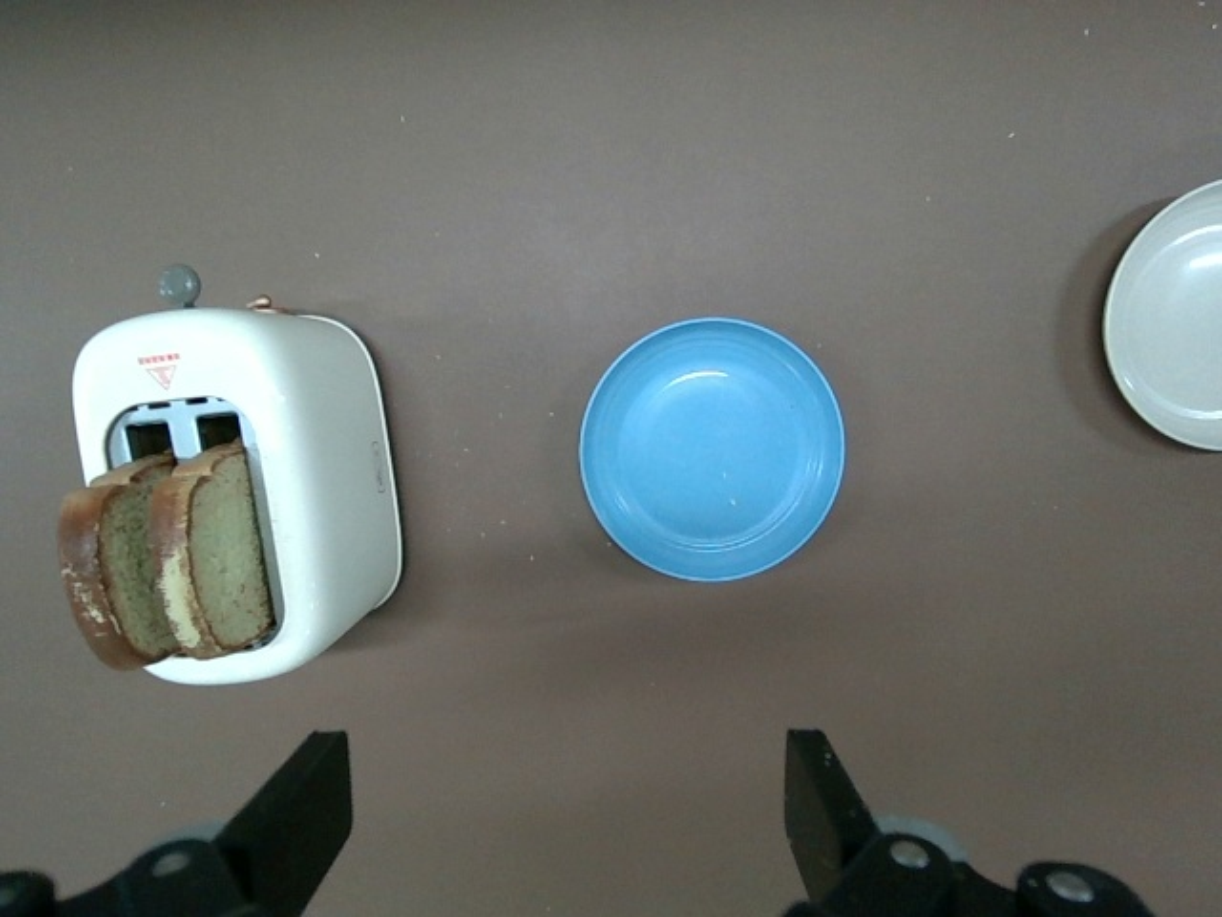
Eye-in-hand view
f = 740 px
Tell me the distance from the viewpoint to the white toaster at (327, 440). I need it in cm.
46.1

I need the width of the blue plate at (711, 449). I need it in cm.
20.0

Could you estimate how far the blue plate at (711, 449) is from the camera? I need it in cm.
57.0

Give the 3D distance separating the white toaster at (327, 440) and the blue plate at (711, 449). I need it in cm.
27.6

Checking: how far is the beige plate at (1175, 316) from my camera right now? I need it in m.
0.545

